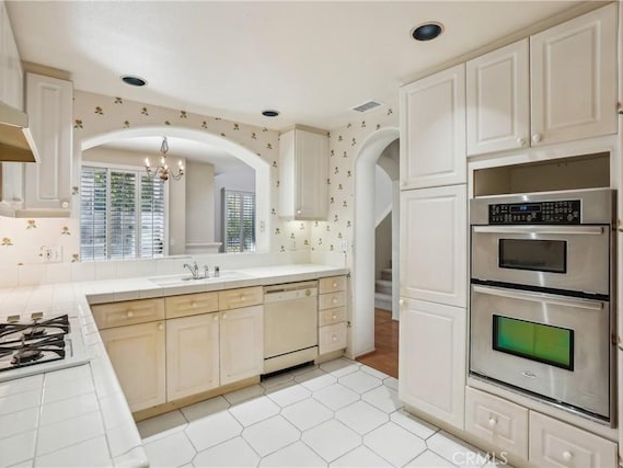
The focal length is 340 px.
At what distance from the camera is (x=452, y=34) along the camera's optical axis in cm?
180

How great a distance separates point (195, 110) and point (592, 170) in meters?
2.87

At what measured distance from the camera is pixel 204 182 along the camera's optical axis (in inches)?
245

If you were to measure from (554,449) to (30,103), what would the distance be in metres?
3.48

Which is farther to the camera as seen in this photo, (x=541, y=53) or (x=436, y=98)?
(x=436, y=98)

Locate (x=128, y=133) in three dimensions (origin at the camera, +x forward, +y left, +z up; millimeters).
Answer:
(2742, 1478, 815)

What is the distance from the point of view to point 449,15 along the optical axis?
5.41 feet

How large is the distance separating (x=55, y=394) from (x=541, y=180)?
99.5 inches

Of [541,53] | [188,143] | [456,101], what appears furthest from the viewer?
[188,143]

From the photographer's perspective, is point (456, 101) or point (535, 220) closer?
point (535, 220)

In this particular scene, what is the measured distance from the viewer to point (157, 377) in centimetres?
229

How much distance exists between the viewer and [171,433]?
2.16 metres

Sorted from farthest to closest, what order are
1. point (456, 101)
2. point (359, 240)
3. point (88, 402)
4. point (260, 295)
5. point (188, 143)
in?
1. point (188, 143)
2. point (359, 240)
3. point (260, 295)
4. point (456, 101)
5. point (88, 402)

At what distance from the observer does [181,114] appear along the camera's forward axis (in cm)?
295

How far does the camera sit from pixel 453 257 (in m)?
2.04

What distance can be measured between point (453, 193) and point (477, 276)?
509mm

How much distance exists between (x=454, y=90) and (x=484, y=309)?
1298 millimetres

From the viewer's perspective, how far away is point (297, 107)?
2.92 m

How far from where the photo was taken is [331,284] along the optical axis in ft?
10.6

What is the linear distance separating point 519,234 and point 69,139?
280 centimetres

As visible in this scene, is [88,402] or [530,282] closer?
[88,402]

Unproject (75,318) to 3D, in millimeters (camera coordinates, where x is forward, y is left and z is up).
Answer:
(1560, 1087, -388)

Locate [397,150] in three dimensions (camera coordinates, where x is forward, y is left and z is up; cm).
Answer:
(445, -114, 110)
